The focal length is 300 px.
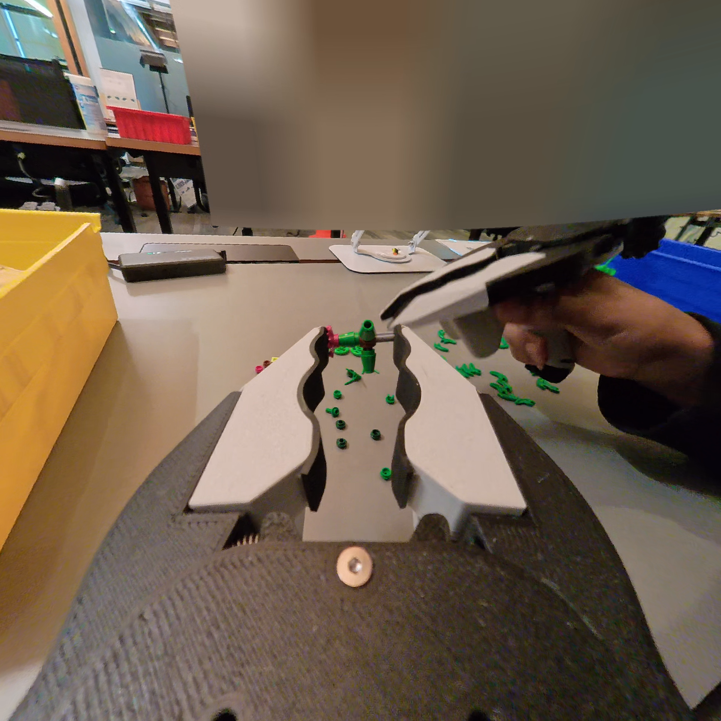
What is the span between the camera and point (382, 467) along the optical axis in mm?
212

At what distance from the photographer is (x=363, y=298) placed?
44.4 centimetres

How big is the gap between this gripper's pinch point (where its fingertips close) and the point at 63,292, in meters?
0.216

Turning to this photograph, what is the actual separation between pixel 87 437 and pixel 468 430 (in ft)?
0.815

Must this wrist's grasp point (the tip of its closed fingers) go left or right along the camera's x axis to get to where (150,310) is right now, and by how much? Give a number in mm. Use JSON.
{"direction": "left", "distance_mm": 242}

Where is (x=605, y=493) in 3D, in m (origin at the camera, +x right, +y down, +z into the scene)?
(0.174, 0.094, 0.214)

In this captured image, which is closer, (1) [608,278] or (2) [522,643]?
(2) [522,643]

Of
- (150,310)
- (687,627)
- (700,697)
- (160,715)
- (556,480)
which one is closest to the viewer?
(160,715)

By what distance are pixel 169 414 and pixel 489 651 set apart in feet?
0.811

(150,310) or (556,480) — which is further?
(150,310)

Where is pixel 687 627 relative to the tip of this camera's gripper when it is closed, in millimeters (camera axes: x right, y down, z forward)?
(166, 150, 1)

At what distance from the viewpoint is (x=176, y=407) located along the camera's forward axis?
0.234 m

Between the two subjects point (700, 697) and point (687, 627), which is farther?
point (687, 627)

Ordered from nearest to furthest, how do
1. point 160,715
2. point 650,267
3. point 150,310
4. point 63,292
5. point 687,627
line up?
point 160,715 → point 687,627 → point 63,292 → point 150,310 → point 650,267

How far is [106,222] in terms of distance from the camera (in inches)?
109.86

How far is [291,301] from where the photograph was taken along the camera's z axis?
41.0 cm

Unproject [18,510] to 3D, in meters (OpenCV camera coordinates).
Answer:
(-0.179, 0.079, 0.158)

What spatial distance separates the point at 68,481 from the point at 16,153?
1818mm

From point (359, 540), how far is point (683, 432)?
0.755 ft

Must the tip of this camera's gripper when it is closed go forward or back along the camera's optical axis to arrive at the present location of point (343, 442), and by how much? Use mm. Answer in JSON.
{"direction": "forward", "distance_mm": 68}

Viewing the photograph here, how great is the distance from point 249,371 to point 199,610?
24.9 cm

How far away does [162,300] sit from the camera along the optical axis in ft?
1.219

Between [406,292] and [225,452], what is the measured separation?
0.178 metres

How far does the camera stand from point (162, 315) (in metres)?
0.342

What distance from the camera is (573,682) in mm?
39

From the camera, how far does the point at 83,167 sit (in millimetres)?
1343

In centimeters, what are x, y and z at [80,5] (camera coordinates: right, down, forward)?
(-369.8, -469.6, 400.1)
